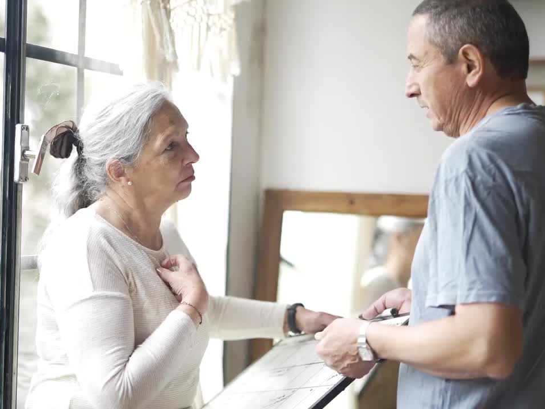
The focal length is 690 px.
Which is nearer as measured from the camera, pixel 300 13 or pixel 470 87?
pixel 470 87

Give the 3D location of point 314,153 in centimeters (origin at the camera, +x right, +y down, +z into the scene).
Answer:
(21, -26, 352)

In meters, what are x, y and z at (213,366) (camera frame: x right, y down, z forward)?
(-0.27, 0.74, 3.14)

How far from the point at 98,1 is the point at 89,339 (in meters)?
1.19

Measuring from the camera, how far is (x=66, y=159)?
188cm

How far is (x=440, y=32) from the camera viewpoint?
1246 millimetres

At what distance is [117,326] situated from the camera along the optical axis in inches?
58.3

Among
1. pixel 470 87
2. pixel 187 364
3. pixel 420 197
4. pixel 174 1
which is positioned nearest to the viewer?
pixel 470 87

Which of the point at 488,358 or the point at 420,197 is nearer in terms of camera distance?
the point at 488,358

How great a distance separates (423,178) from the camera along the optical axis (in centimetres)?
335

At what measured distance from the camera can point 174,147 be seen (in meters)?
1.80

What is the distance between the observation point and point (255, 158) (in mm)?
3530

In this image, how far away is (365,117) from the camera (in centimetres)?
343

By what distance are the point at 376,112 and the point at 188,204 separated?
1.12 meters

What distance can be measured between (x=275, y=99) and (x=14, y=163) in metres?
1.98

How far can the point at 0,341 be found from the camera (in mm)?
1782

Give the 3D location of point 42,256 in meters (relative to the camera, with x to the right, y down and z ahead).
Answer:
(-0.57, 0.13, 1.71)

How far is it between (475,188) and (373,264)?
2.28 metres

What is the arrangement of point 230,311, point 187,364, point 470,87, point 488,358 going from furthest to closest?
point 230,311
point 187,364
point 470,87
point 488,358

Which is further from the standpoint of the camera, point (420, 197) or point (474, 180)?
point (420, 197)

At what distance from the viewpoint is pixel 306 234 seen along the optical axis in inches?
135

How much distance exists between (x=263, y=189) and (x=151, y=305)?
6.51ft

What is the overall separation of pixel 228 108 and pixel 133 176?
146cm
